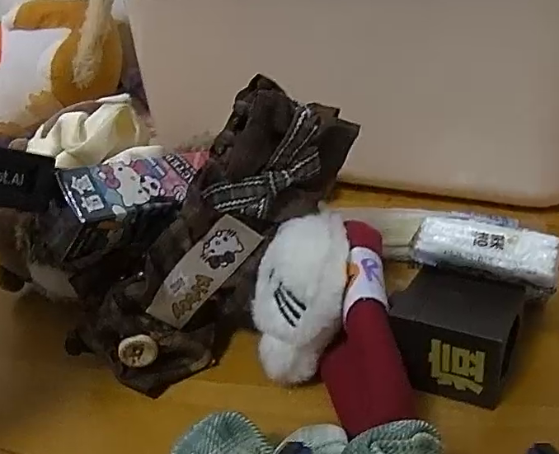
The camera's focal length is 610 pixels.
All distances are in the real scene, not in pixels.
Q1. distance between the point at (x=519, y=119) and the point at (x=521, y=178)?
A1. Approx. 34 mm.

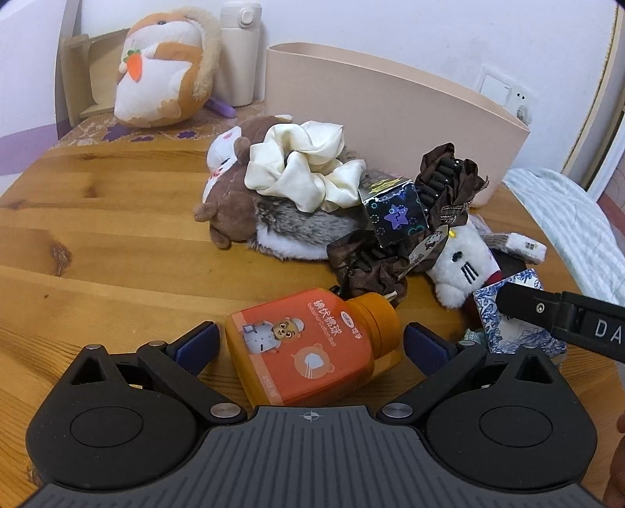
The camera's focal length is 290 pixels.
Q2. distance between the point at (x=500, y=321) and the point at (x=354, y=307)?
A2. Approx. 98 mm.

